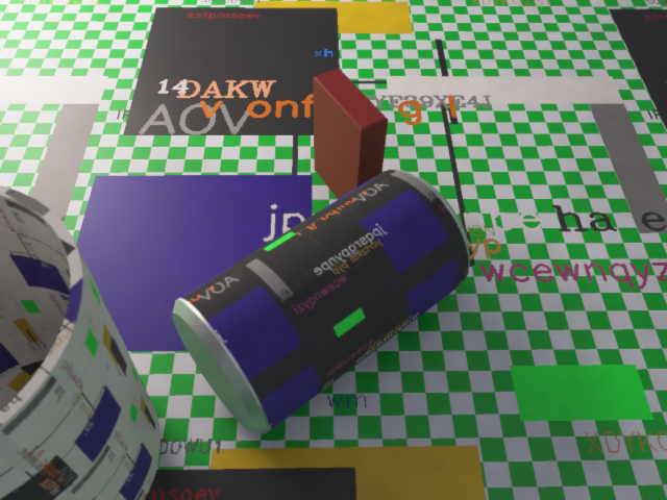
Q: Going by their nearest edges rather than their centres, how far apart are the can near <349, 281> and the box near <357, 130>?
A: Approximately 0.4 inches.
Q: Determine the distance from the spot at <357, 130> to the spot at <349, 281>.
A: Approximately 3.3 inches.
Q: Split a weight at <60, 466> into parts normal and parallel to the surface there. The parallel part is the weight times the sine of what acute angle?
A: Approximately 89°.
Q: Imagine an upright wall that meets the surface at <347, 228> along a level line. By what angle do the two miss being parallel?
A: Approximately 84°.
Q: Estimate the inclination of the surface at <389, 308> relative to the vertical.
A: Approximately 27°.
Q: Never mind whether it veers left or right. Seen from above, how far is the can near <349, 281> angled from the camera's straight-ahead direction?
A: Approximately 49°.
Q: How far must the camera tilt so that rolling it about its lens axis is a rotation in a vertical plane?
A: Approximately 54°.
